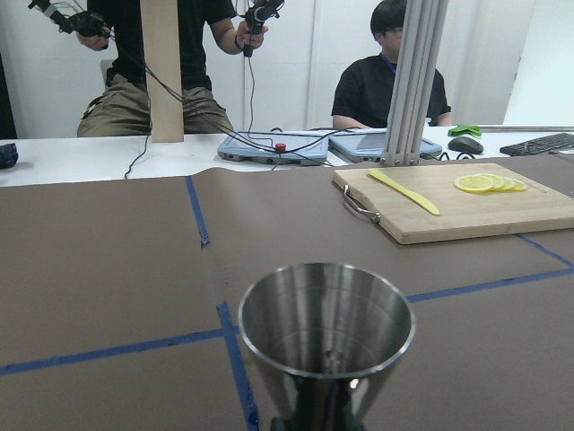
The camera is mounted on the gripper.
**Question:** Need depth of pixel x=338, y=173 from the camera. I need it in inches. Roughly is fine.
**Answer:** approximately 27 in

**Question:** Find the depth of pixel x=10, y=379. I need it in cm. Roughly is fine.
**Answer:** approximately 32 cm

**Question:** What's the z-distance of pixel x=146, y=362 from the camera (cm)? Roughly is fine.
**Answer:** approximately 34 cm

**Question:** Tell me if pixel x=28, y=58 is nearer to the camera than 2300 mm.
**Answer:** yes

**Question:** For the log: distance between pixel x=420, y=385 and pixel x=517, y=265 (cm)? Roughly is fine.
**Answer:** approximately 23 cm

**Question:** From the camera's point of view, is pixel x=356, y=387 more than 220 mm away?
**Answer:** no

